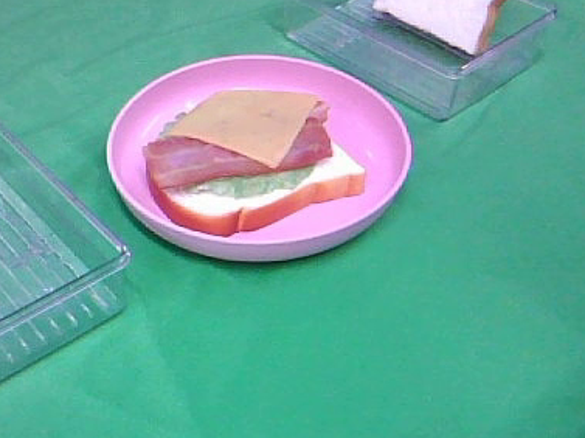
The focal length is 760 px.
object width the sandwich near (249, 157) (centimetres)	13
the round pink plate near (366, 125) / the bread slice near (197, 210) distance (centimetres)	16
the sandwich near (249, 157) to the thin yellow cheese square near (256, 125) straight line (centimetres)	4
